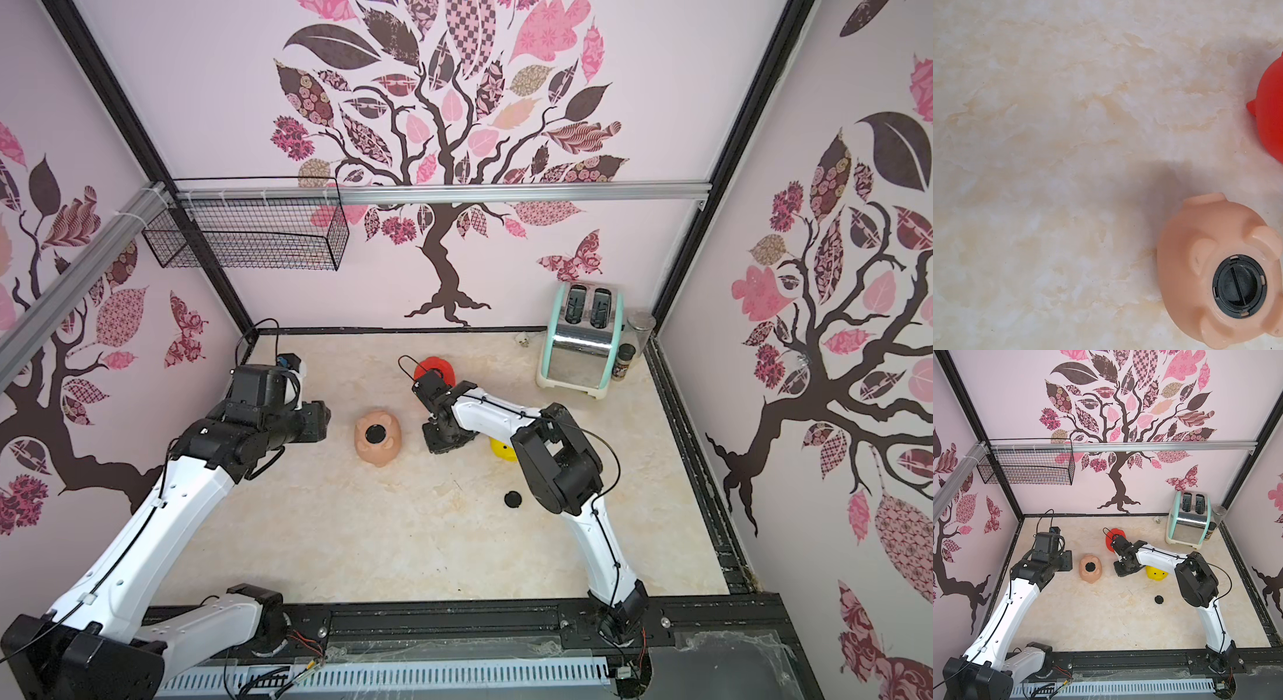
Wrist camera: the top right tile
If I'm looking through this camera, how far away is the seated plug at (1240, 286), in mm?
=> About 228mm
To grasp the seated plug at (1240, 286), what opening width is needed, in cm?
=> About 4.2cm
